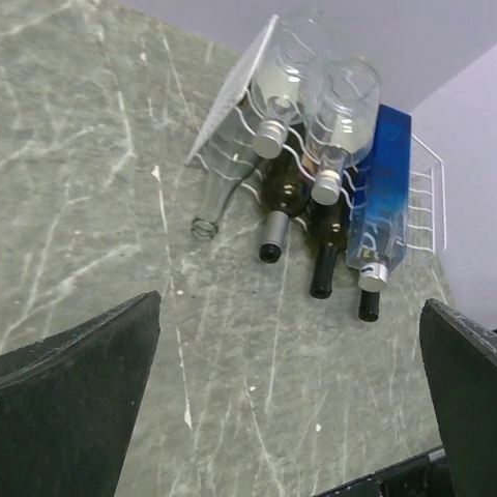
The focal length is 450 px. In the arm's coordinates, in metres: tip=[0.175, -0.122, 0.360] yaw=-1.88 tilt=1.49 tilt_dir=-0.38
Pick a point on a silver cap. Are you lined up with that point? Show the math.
Silver cap: pixel (270, 137)
Where the gripper would land if lowered vertically: (33, 443)
Error right in the picture ≈ 0.104 m
Error up in the picture ≈ 0.304 m
Picture right, in the arm's axes = (cos(yaw), sin(yaw)) = (cos(-1.88), sin(-1.88)) = (-0.304, -0.953)
Picture up, in the arm's axes = (-sin(yaw), cos(yaw)) = (0.953, -0.304)
Move = error right × picture right + error up × picture up = 0.104 × (-0.304, -0.953) + 0.304 × (0.953, -0.304) = (0.258, -0.192) m
New position = tip + move = (0.175, -0.122) + (0.258, -0.192) = (0.433, -0.314) m
Length of the move = √(0.258² + (-0.192)²) = 0.322 m
Lined up (within 0.02 m)? 0.322 ≥ 0.02, so no
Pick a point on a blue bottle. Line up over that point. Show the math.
Blue bottle: pixel (377, 238)
Where the gripper would land if lowered vertically: (33, 443)
Error right in the picture ≈ 0.287 m
Error up in the picture ≈ 0.260 m
Picture right, in the arm's axes = (cos(yaw), sin(yaw)) = (cos(-1.88), sin(-1.88)) = (-0.304, -0.953)
Picture up, in the arm's axes = (-sin(yaw), cos(yaw)) = (0.953, -0.304)
Move = error right × picture right + error up × picture up = 0.287 × (-0.304, -0.953) + 0.260 × (0.953, -0.304) = (0.161, -0.353) m
New position = tip + move = (0.175, -0.122) + (0.161, -0.353) = (0.336, -0.475) m
Length of the move = √(0.161² + (-0.353)²) = 0.388 m
Already lined up (within 0.02 m)? 0.388 ≥ 0.02, so no
